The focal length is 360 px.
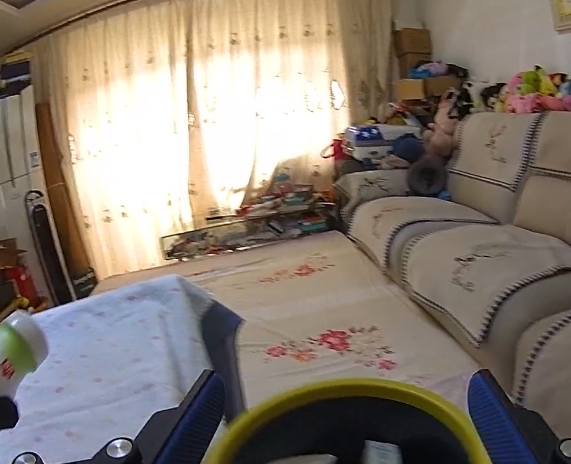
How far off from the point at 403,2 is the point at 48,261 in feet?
10.950

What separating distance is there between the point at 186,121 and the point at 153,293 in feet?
8.028

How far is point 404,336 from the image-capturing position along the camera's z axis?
3.783 feet

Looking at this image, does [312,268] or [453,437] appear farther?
[312,268]

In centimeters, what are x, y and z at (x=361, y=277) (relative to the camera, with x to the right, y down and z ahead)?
(35.9, 21.7, 170.0)

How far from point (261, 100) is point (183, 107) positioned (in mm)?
594

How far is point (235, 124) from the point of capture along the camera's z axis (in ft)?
8.838

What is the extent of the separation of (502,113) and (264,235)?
67.15 inches

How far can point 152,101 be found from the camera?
2.567 metres

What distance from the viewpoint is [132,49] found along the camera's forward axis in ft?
7.961

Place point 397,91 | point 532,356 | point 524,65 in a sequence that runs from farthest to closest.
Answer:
point 397,91 → point 524,65 → point 532,356

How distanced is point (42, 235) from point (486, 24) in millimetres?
3149

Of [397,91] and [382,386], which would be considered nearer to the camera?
[382,386]

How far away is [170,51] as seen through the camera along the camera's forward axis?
2484 mm

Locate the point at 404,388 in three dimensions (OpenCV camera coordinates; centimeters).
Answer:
(10.7, 14.2, 29.7)

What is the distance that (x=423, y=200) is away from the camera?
1.776 m

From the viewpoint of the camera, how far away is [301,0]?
97.28 inches

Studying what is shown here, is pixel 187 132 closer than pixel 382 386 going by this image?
No

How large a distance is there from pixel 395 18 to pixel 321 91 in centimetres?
93.2

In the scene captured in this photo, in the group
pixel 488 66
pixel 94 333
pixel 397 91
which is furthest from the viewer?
pixel 397 91

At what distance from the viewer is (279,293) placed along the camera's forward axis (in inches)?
66.18

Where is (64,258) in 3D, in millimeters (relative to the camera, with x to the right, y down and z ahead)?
(-1677, 133, 2365)

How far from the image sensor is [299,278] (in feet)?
5.946
